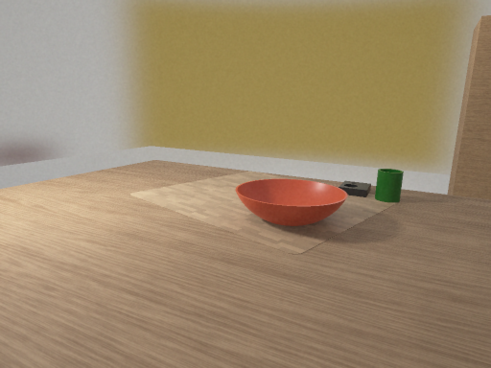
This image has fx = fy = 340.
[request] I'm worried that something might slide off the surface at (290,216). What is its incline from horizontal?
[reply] 50 degrees
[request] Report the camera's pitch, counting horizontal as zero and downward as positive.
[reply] 13 degrees
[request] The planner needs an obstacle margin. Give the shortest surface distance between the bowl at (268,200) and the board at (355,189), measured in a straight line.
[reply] 11.9cm
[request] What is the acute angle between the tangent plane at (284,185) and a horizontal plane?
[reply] 58 degrees
